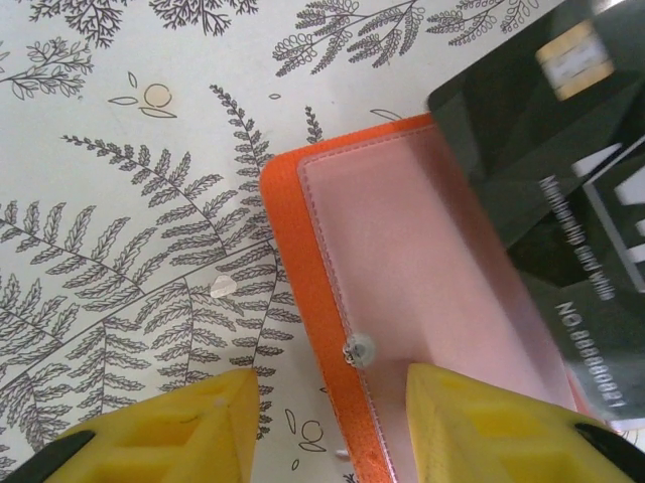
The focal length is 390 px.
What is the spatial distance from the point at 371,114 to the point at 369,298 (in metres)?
0.056

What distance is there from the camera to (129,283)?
0.353ft

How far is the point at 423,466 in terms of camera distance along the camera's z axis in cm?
8.0

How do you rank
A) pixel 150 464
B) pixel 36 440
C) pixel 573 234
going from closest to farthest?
pixel 150 464, pixel 573 234, pixel 36 440

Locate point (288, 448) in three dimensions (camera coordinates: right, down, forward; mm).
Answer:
(-10, 57, 107)

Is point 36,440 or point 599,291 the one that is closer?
point 599,291

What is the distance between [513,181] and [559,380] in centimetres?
5.9

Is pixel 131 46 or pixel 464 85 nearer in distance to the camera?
pixel 464 85

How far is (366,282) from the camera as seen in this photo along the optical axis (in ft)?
0.324

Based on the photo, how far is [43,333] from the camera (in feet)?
0.343

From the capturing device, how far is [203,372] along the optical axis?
0.352ft

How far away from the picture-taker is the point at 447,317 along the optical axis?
0.101 m

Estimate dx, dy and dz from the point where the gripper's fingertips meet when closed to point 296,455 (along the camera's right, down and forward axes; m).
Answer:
(-0.010, 0.024, 0.014)

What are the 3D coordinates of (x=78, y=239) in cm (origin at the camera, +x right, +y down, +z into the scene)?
(-6.8, -0.1, 10.7)

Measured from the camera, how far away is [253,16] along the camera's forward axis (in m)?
0.117

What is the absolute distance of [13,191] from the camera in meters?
0.107

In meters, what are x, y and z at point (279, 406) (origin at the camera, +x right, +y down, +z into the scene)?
(-0.013, 0.045, 0.108)

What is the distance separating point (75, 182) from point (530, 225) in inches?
4.63

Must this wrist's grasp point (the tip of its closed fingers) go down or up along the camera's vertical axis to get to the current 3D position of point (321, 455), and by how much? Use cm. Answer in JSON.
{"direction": "down", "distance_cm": 2.5}

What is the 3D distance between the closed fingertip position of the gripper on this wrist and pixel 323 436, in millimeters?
25

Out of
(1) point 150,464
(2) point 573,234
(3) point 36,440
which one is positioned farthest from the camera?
(3) point 36,440

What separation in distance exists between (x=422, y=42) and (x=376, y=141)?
0.046 meters

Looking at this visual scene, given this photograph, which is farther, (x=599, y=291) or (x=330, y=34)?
(x=330, y=34)

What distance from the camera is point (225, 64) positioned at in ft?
0.377

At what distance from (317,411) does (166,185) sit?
0.076 m

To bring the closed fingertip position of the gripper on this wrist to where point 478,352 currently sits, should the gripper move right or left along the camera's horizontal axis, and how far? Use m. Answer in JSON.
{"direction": "right", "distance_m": 0.038}

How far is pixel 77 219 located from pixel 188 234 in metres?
0.031
